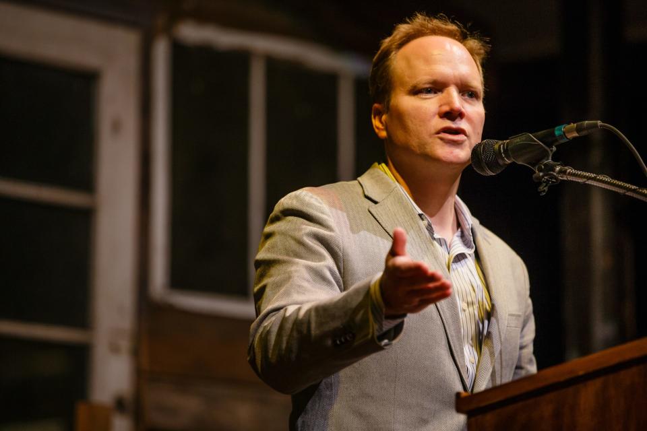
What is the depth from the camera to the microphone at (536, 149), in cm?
453.2
